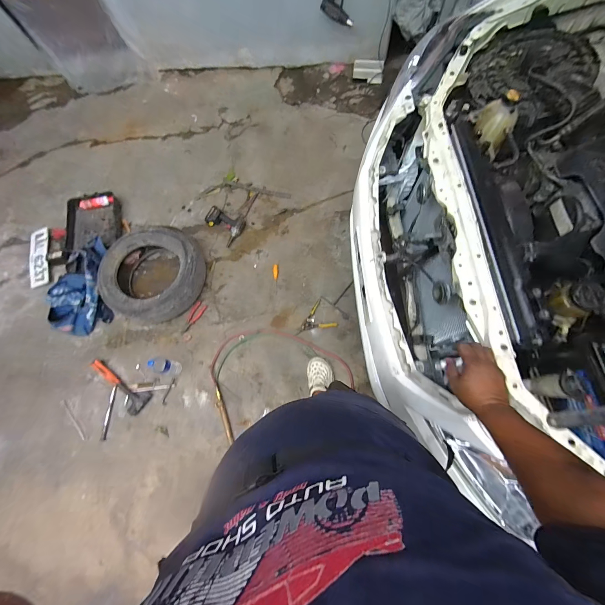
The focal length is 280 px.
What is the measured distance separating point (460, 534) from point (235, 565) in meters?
0.17

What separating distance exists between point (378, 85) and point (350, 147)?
551 mm

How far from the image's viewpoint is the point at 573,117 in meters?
0.73

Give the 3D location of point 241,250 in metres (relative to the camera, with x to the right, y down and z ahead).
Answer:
(-0.351, -0.301, 1.615)

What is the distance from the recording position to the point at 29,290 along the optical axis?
5.049ft

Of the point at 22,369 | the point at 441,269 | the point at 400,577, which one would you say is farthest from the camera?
the point at 22,369

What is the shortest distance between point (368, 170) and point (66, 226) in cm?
167.9

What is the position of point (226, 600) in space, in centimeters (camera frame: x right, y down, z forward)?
(-5.2, 20.5, 19.2)

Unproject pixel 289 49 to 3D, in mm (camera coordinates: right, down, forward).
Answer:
(-92, -1821, 2009)

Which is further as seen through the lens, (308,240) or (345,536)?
(308,240)

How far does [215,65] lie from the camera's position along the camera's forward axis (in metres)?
2.05

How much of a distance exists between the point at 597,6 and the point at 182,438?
88.52 inches

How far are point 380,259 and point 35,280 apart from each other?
1.83 m

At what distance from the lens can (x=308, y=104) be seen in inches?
76.48

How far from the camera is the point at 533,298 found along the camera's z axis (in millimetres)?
607

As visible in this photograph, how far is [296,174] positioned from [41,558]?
7.379 ft

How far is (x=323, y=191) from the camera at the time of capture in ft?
5.70

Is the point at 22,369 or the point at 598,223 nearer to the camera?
the point at 598,223

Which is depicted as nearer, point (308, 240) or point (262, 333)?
point (262, 333)

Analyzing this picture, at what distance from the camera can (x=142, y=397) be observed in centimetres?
138.0

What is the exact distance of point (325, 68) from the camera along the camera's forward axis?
79.18 inches

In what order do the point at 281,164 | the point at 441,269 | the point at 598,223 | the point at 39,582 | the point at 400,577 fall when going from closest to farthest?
the point at 400,577 < the point at 598,223 < the point at 441,269 < the point at 39,582 < the point at 281,164

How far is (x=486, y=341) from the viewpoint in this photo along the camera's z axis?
65.0 cm
